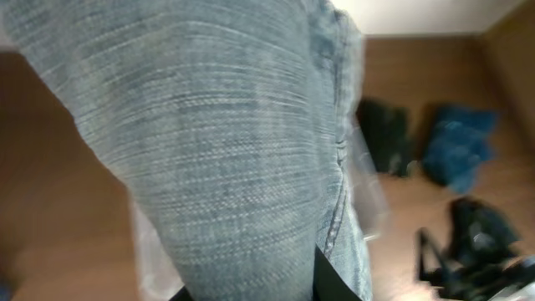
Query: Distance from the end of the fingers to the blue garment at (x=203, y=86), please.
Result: 5.9 cm.
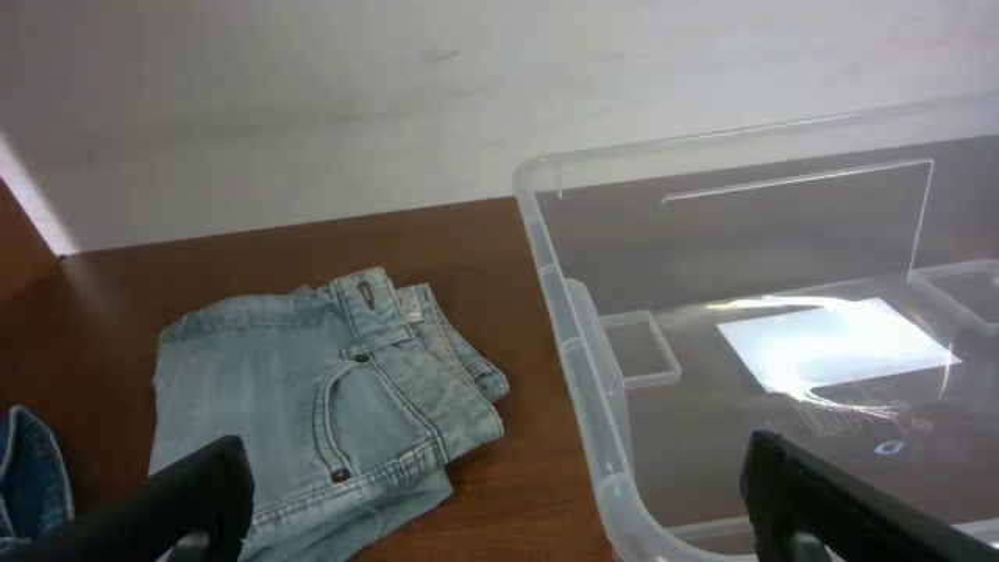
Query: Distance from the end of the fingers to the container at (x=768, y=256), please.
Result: 35.4 cm.
